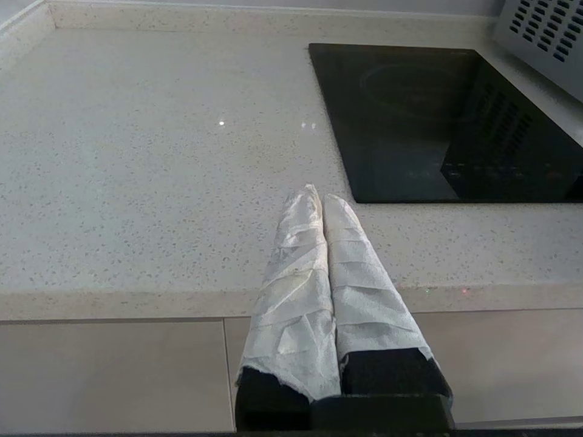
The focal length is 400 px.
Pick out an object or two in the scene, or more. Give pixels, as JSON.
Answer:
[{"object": "flat black glass cooktop", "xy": [438, 121]}]

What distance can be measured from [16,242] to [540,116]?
2.169 feet

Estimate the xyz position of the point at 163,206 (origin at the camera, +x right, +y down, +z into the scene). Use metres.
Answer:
(-0.127, -0.012, 0.386)

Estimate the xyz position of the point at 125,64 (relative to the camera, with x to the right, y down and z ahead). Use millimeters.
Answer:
(-268, -249, 631)

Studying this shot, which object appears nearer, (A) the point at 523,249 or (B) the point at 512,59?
(A) the point at 523,249

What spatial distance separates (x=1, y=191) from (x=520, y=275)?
1.650ft

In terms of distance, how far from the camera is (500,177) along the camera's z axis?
17.91 inches

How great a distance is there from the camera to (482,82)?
0.649 meters

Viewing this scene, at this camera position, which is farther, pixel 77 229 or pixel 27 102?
pixel 27 102

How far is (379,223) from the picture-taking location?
1.271 ft

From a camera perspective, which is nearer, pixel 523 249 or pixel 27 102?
pixel 523 249

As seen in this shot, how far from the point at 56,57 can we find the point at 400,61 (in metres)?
0.576

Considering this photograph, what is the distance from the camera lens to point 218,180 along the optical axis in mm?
421

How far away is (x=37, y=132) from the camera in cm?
47.1

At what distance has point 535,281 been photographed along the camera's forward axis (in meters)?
0.347

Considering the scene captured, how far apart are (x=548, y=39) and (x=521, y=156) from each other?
0.285 meters

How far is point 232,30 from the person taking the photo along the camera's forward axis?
2.508 feet

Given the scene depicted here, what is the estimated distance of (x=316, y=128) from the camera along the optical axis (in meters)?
0.516
